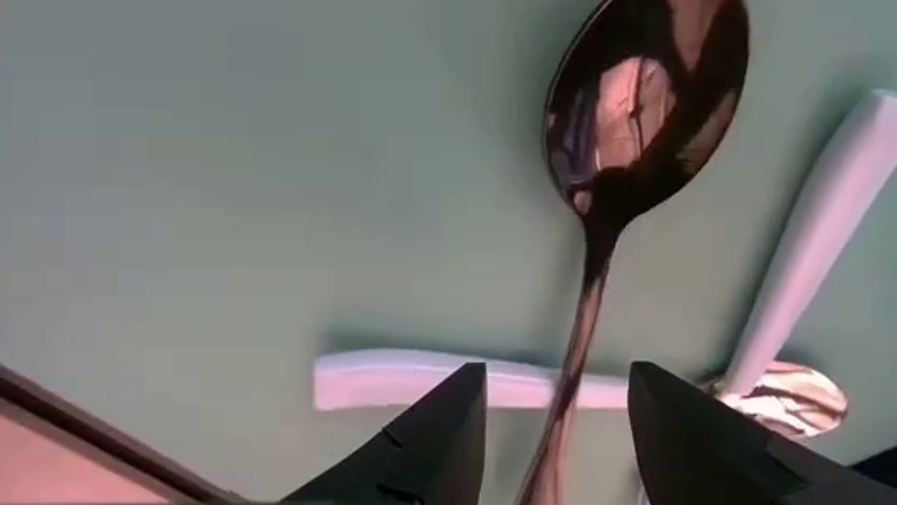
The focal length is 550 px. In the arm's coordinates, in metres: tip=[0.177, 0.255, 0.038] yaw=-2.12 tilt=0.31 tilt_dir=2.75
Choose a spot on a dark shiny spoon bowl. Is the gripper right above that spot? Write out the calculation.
Dark shiny spoon bowl: at (649, 78)
Where the gripper would land: (554, 280)
Gap right in the image ~ 0.014 m
Gap up in the image ~ 0.051 m
Image right, in the arm's axes = (cos(yaw), sin(yaw)) = (cos(-2.12), sin(-2.12)) = (-0.522, -0.853)
Image up, in the arm's axes = (-sin(yaw), cos(yaw)) = (0.853, -0.522)
Move = gap right * image right + gap up * image up = 0.014 * (-0.522, -0.853) + 0.051 * (0.853, -0.522) = (0.036, -0.039) m
New position = tip + move = (0.177, 0.255) + (0.036, -0.039) = (0.213, 0.216) m
Length of the move = sqrt(0.036**2 + (-0.039)**2) = 0.053 m
Lined up (within 0.02 m)? 0.053 >= 0.02, so no
